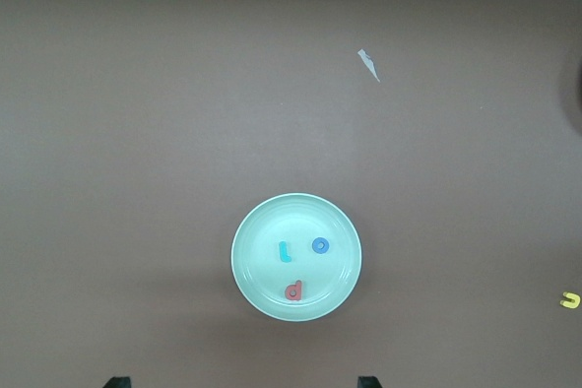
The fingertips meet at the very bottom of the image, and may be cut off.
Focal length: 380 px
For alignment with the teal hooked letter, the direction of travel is right.
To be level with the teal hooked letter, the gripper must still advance 43.4 centimetres.
